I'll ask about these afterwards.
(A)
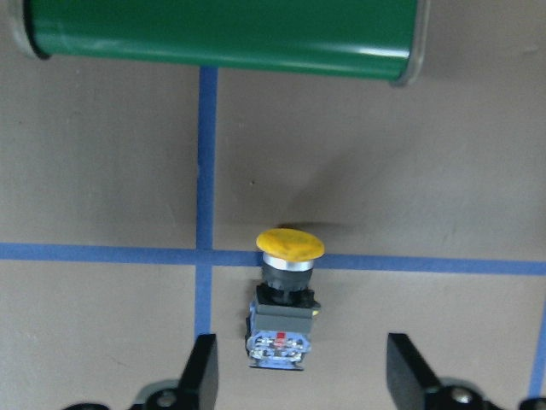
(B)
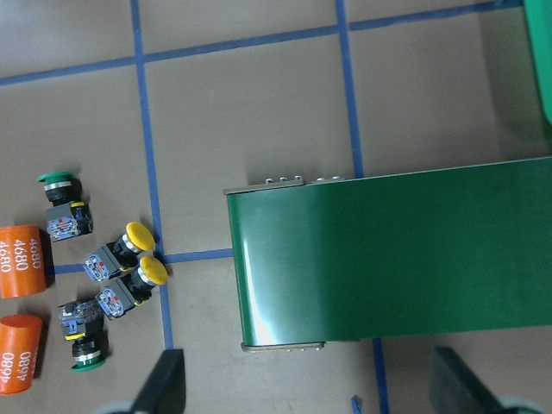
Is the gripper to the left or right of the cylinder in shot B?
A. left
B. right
B
